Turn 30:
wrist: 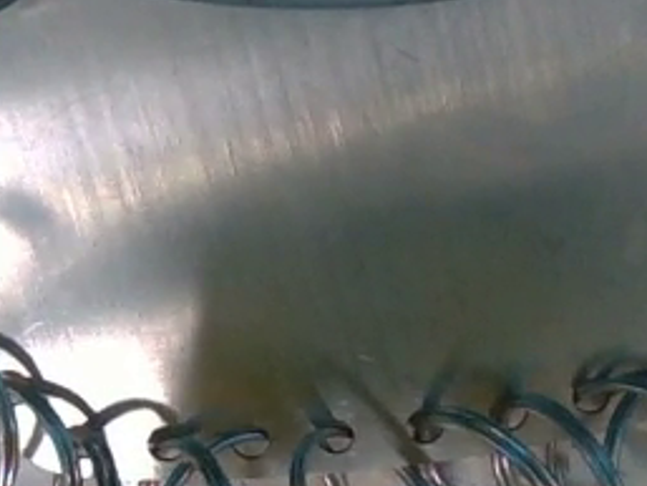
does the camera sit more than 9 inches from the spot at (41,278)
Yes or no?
No.
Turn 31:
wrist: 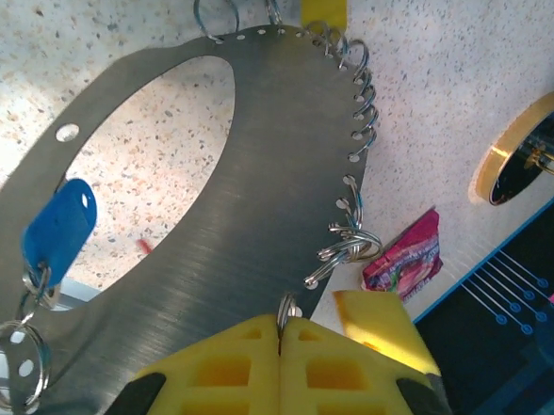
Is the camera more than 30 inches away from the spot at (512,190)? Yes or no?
No.
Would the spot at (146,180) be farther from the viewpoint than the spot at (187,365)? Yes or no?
Yes.
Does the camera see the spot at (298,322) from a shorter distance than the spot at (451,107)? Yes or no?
Yes.
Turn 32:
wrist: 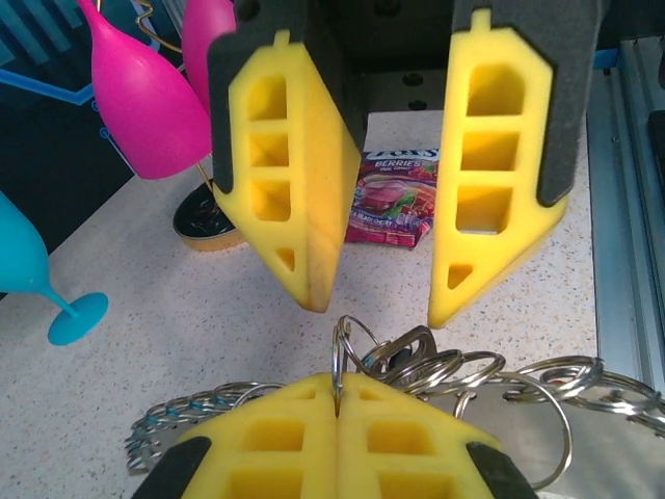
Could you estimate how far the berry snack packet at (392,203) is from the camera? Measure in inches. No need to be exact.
About 16 inches.
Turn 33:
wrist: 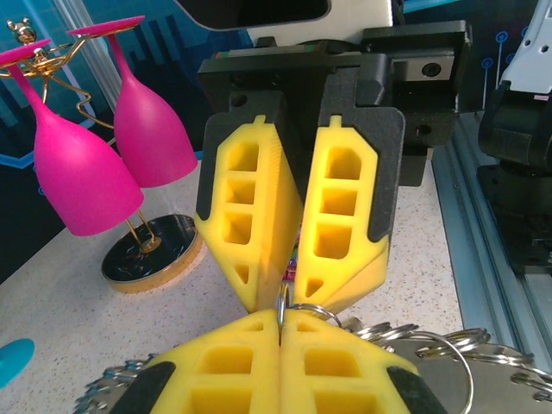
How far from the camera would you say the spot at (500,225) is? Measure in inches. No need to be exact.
About 15 inches.
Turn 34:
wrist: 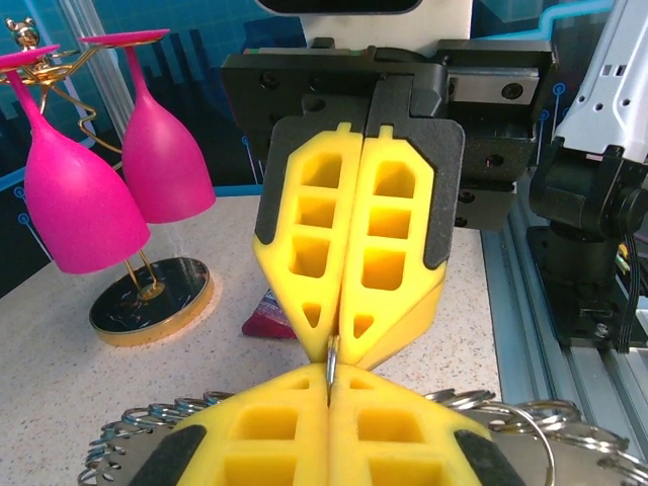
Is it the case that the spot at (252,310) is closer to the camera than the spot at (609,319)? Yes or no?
No.
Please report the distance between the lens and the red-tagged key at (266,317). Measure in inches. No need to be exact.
About 17 inches.
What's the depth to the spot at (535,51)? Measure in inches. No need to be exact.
About 4 inches.
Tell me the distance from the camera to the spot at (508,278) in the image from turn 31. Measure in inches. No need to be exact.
About 30 inches.
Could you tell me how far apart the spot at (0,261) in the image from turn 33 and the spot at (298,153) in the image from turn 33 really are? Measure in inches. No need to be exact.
About 26 inches.
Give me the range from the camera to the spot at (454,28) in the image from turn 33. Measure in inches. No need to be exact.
About 4 inches.
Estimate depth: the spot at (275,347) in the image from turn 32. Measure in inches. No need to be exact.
About 14 inches.
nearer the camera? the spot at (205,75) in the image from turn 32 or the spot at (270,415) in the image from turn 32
The spot at (270,415) in the image from turn 32.
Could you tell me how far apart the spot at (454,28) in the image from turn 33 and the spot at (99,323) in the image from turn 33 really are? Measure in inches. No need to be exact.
About 19 inches.
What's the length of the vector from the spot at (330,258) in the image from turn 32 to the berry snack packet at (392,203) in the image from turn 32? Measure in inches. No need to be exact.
About 12 inches.
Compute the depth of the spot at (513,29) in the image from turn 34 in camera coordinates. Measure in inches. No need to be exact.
About 22 inches.
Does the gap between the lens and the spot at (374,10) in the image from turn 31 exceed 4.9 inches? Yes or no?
Yes.
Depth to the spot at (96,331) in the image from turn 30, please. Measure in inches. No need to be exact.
About 4 inches.
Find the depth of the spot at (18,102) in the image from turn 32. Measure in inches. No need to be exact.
About 22 inches.
